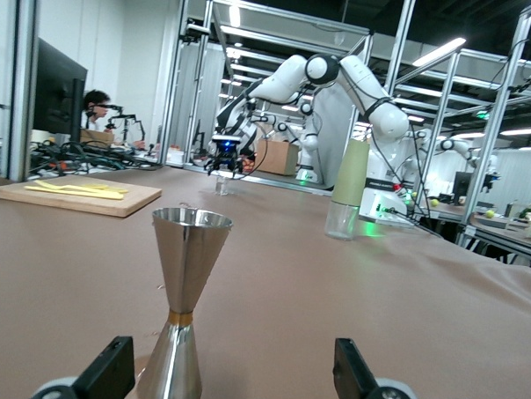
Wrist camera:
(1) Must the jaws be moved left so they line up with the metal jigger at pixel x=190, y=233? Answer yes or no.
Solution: yes
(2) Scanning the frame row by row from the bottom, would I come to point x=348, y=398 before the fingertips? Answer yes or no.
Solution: Yes.
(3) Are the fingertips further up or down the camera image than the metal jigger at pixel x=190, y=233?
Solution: The fingertips are further down in the camera image.
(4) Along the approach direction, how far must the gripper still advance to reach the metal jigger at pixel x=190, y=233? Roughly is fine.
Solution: Looks like 2 cm.
